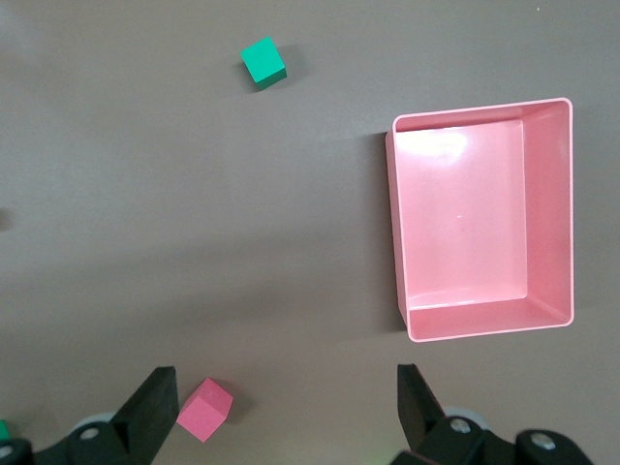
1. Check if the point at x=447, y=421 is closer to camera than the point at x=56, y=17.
yep
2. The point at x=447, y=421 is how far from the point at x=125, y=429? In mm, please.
96 mm
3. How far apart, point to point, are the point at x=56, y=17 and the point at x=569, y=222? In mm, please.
813 mm
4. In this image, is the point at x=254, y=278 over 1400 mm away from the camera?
nope
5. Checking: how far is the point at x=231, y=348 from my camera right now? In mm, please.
649 mm
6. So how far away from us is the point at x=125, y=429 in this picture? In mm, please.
113 mm
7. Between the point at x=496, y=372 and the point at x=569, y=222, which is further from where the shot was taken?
the point at x=496, y=372
